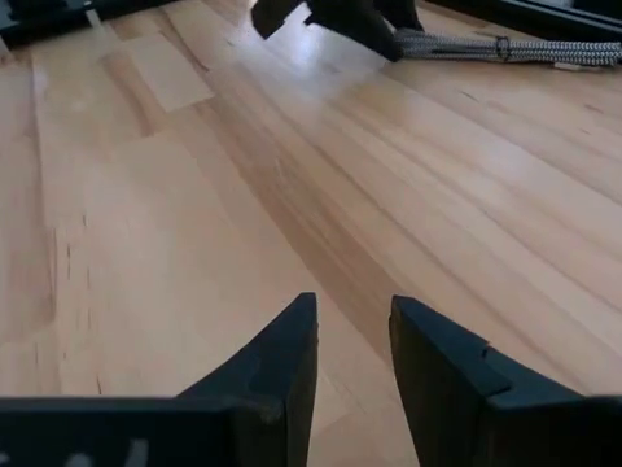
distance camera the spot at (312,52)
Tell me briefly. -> In this image, the depth of the spot at (312,52) is roughly 38.3 centimeters.
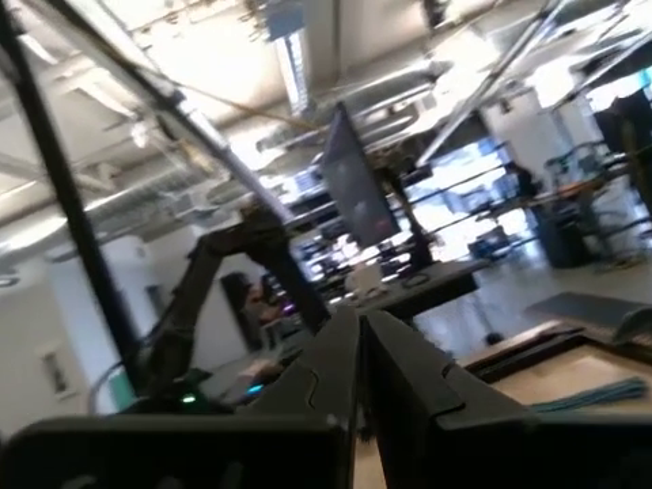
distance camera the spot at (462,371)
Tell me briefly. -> In this image, the depth of the spot at (462,371) is roughly 7.2 centimeters.
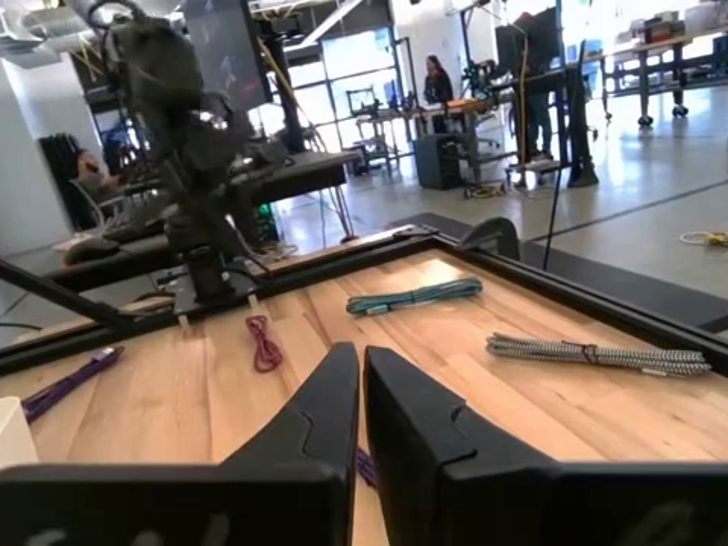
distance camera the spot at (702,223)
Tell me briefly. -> In this image, the depth of the spot at (702,223) is roughly 297.6 centimeters.
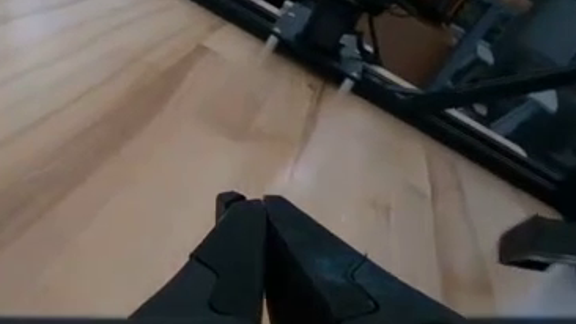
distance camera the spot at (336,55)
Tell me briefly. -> In this image, the depth of the spot at (336,55) is roughly 65.0 centimeters.
